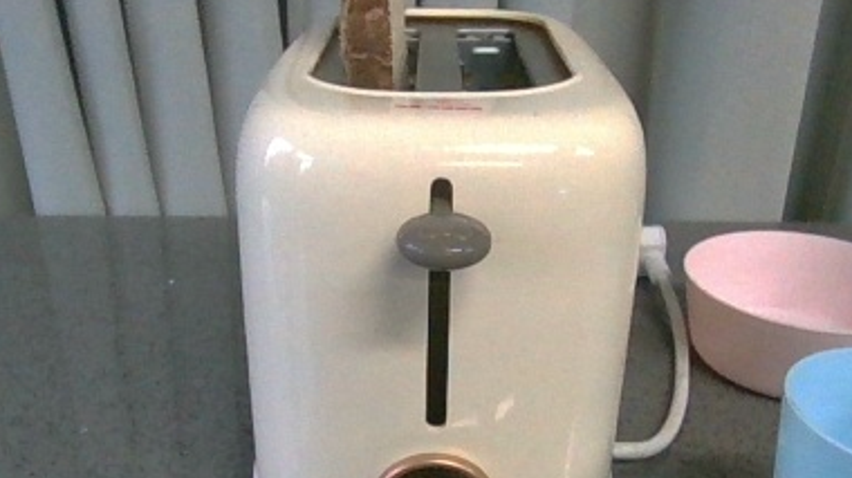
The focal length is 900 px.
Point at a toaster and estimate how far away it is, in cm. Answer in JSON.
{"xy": [440, 230], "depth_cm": 22.8}
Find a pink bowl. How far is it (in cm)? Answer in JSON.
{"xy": [774, 297], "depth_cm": 49.8}
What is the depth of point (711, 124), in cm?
60.4
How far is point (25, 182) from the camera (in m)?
0.661
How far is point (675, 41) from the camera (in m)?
0.593
